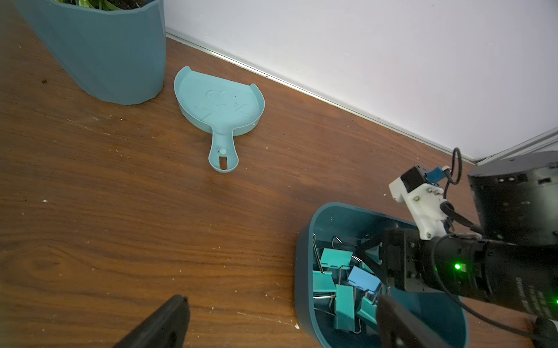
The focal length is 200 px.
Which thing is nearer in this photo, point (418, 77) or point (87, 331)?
point (87, 331)

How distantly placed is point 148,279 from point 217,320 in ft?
0.285

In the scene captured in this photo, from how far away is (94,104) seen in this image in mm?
265

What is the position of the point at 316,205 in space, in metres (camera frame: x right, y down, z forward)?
(0.065, 0.033, 0.336)

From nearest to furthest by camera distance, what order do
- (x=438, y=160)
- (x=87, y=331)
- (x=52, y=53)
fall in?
1. (x=87, y=331)
2. (x=52, y=53)
3. (x=438, y=160)

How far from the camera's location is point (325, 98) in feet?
1.564

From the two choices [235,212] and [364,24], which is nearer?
[235,212]

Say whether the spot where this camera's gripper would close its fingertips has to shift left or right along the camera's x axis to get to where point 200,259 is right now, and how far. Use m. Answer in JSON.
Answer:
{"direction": "left", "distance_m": 0.097}

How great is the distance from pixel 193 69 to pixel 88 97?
0.158m

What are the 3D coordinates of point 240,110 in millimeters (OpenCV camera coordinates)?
(-68, -126, 349)

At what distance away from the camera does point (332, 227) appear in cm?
32.1

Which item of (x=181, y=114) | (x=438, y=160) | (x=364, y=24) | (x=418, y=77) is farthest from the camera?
(x=438, y=160)

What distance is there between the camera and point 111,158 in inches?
9.74

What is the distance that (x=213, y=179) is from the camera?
0.286 m

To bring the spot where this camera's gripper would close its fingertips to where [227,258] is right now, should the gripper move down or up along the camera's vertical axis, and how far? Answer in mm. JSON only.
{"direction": "down", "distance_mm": 37}

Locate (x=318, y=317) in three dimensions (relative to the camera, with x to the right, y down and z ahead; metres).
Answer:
(0.052, 0.165, 0.261)

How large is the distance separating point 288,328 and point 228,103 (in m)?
0.334

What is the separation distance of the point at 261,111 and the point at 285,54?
0.476ft

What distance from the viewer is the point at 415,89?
17.90 inches

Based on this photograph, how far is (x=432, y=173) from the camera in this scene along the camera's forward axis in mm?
242

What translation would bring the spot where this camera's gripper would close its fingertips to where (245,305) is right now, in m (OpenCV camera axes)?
(-0.041, 0.087, 0.144)

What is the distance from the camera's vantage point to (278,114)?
1.282 ft

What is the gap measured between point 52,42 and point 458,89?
0.689 meters

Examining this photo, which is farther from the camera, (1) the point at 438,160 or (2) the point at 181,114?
(1) the point at 438,160

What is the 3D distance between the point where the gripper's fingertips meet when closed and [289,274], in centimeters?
19.0

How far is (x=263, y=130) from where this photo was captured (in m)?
0.358

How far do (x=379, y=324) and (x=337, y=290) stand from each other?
0.208m
